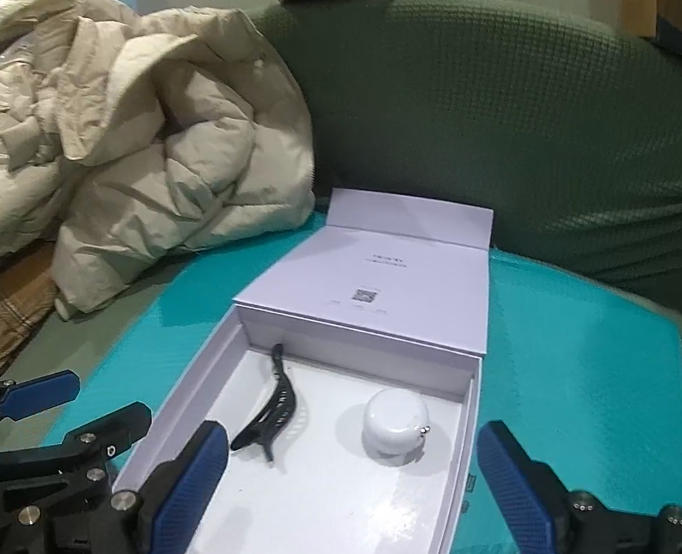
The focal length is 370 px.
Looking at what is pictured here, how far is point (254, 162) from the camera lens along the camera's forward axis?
0.471 metres

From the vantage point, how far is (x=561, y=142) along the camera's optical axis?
355 millimetres

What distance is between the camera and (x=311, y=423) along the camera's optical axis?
0.287 metres

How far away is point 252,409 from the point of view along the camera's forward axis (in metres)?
0.301

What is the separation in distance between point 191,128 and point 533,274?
19.09 inches

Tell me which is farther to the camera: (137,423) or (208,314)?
(208,314)

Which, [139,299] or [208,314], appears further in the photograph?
[139,299]

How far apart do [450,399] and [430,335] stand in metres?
0.065

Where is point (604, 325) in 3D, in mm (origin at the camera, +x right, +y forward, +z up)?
(292, 327, -44)

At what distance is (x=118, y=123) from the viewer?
392 millimetres

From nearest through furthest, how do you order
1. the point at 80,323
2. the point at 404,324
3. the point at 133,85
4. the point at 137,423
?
1. the point at 137,423
2. the point at 404,324
3. the point at 133,85
4. the point at 80,323

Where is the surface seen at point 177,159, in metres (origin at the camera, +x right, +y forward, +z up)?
(-0.213, 0.431, 0.159)

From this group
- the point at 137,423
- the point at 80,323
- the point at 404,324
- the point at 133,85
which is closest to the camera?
the point at 137,423

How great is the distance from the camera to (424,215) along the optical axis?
47.7 cm

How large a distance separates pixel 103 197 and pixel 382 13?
0.416 m

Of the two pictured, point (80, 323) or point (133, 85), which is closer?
point (133, 85)

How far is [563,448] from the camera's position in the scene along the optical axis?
9.52 inches

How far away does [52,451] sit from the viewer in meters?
0.092

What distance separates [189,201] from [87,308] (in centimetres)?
20.7

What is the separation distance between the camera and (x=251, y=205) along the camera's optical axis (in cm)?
47.7

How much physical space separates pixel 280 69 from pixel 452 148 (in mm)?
258

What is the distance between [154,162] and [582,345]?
0.568 metres

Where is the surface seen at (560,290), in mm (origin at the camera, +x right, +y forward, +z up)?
(259, 378, -9)
